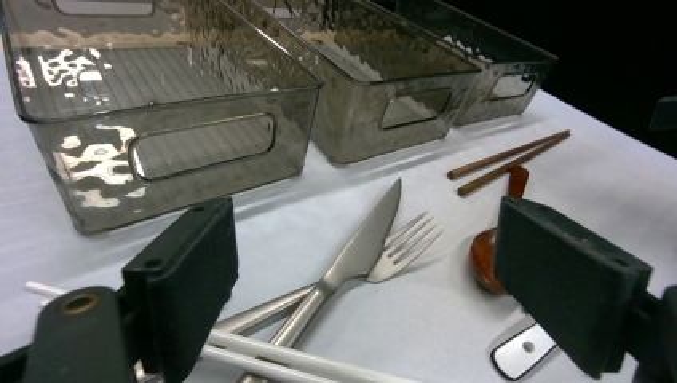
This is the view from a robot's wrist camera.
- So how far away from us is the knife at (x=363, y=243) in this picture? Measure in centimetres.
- The knife at (x=363, y=243) sits about 22.0 cm away.
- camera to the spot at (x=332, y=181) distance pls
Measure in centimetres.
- 27.5 cm, roughly.
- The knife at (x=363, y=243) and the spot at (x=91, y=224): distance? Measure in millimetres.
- I get 154 mm.
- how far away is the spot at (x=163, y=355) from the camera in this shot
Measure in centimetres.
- That's 6.5 cm.
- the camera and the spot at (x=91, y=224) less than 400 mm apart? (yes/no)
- Yes
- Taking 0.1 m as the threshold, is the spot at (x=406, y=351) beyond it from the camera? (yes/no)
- Yes
